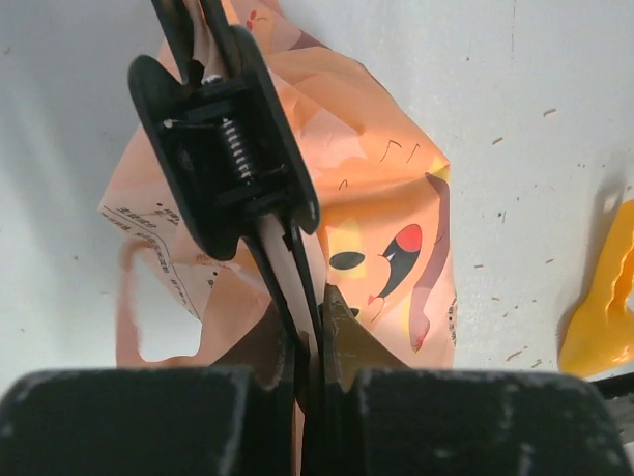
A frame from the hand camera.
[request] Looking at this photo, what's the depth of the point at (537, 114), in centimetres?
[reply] 25.0
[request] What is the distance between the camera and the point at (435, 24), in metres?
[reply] 0.209
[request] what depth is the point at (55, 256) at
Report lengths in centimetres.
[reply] 23.2
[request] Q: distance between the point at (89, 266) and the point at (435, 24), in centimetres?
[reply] 23.7
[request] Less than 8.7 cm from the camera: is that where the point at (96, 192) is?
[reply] No.
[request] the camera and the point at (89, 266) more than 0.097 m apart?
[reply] Yes.
